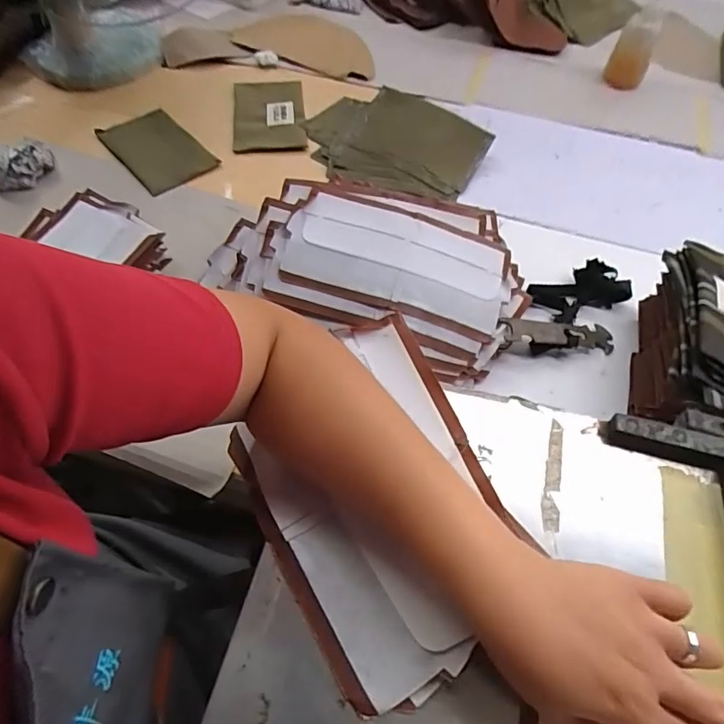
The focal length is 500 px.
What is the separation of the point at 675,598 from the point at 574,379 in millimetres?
310

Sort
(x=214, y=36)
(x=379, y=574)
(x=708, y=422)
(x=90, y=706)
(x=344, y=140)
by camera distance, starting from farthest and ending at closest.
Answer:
(x=214, y=36), (x=344, y=140), (x=708, y=422), (x=379, y=574), (x=90, y=706)

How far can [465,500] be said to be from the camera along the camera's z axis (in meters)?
0.272

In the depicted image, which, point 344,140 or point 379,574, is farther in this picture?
point 344,140

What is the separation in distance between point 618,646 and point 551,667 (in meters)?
0.035

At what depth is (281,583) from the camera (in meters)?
0.303

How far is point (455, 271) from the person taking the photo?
0.541 meters

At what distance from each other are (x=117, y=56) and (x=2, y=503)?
0.922 m

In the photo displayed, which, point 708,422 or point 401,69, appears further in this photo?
point 401,69

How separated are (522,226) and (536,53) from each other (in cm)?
49.1

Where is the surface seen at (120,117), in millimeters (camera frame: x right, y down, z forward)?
(-387, -391, 804)

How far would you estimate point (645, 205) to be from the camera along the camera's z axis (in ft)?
2.269

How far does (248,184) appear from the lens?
0.730 m

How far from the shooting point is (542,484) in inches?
13.32

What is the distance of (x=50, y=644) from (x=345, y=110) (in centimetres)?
83.2

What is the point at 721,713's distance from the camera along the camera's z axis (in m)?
0.236

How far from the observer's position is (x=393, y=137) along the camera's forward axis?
74.8 centimetres

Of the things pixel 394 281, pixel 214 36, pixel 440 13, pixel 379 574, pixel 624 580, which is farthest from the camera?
pixel 440 13

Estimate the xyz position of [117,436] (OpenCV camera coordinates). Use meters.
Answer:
(-0.125, 0.038, 0.256)

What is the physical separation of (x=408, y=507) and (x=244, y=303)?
6.30 inches

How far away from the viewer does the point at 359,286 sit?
1.705 feet

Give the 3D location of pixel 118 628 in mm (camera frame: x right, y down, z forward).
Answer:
(-121, 132, 249)

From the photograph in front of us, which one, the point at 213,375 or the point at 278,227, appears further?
the point at 278,227
